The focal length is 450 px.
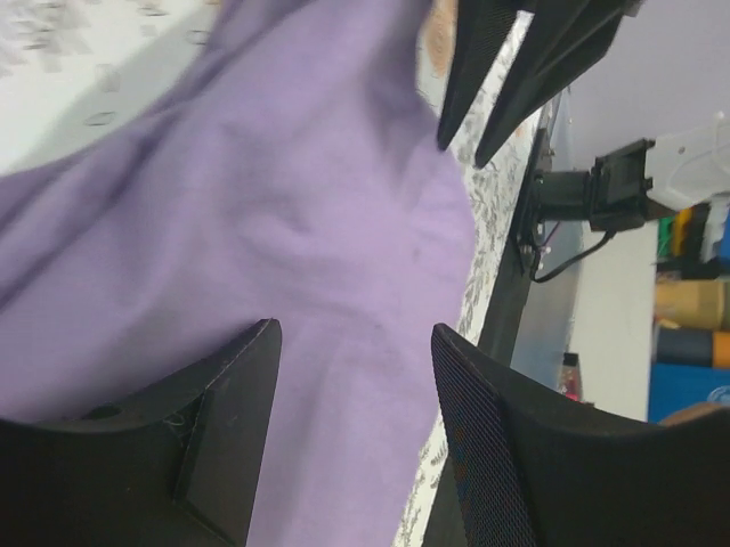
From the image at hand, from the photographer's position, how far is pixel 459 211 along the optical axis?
27.1 cm

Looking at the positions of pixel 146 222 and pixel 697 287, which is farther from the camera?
pixel 697 287

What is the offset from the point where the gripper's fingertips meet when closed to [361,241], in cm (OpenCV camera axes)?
(0.3, -3.4, 4.1)

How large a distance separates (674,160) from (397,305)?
0.387 meters

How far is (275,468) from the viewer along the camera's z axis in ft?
0.544

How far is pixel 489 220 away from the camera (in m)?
0.430

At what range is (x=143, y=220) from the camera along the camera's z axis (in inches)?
4.54

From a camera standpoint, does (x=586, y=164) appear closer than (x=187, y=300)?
No

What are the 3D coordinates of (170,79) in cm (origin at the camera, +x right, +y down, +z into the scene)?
(-6.0, -6.5, 14.4)

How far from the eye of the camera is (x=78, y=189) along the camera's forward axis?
11.1 cm

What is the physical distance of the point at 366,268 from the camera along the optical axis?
19.4 cm

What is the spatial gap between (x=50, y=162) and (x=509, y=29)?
0.196 m

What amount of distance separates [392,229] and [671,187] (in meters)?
0.377

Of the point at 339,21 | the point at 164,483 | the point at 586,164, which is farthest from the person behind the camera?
the point at 586,164

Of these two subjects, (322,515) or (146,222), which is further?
(322,515)

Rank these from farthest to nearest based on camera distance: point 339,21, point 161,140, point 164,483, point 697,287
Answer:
1. point 697,287
2. point 339,21
3. point 161,140
4. point 164,483

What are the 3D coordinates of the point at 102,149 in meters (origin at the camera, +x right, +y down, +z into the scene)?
(-0.067, -0.034, 0.117)

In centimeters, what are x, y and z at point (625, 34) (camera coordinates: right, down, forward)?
(39.0, -35.2, 63.9)

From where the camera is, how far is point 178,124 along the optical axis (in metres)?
0.122

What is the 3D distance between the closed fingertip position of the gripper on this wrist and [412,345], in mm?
83

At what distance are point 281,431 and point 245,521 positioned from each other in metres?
0.058

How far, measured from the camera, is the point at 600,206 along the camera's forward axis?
1.634 feet

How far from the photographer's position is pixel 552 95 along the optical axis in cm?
20.0

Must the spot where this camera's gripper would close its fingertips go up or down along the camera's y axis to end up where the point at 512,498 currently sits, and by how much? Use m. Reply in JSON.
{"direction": "down", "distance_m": 0.017}

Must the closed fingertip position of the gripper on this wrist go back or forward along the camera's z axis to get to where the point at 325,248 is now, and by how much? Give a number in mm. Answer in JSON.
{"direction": "forward", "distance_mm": 22}

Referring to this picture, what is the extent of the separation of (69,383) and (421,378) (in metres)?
0.166

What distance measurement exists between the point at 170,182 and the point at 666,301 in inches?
82.32
